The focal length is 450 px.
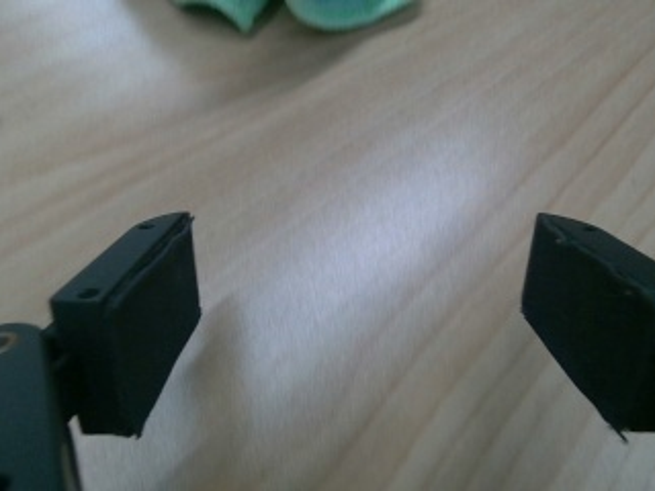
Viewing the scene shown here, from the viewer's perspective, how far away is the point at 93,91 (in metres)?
0.153

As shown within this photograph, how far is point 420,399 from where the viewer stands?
112 mm

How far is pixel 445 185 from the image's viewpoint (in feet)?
0.460

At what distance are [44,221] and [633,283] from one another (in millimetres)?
146

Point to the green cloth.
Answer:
[310,11]

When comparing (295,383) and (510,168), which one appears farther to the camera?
(510,168)

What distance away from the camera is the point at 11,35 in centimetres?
16.3

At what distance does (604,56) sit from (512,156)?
0.216 feet

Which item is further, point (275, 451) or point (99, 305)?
point (275, 451)

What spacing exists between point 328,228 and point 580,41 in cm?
12.9

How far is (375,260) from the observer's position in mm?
128

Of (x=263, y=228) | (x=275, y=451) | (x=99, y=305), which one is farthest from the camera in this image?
(x=263, y=228)

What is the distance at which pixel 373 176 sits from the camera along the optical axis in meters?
0.141

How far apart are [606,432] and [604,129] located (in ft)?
0.329

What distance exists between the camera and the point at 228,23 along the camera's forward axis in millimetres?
169

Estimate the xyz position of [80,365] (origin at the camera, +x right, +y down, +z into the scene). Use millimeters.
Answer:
(-38, 19, 69)

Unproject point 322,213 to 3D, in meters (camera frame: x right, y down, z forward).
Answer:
(-0.001, -0.010, 0.135)

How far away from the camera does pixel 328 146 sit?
0.145 metres
